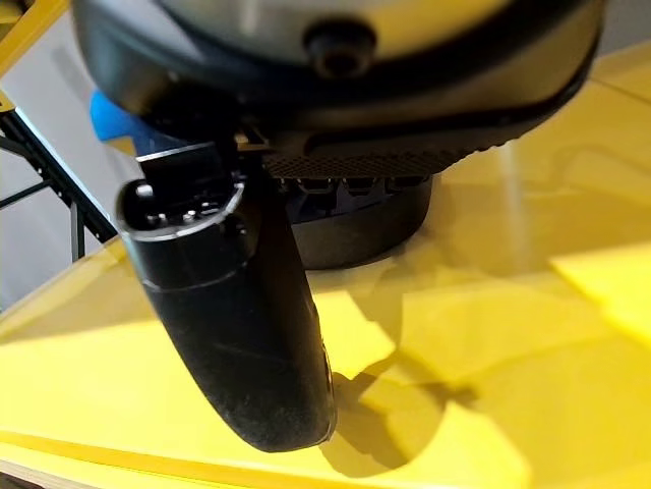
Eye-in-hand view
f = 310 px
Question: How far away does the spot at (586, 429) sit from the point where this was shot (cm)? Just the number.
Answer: 8.0

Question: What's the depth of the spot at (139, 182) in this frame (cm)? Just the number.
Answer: 6.0

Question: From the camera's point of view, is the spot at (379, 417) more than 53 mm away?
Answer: Yes

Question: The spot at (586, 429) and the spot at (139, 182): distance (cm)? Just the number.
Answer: 12.3

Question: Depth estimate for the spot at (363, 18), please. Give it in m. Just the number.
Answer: 0.040

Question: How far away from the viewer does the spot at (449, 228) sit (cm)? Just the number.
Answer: 18.3

